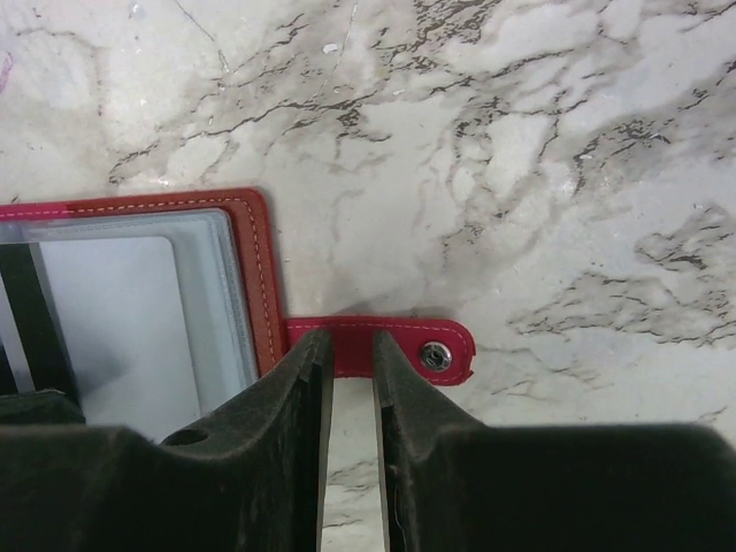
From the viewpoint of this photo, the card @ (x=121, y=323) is 15.0 cm away.
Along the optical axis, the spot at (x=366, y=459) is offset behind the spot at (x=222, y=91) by 3.8 cm.
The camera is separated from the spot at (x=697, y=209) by 13.5 cm.
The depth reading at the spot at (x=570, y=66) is 12.6 cm.
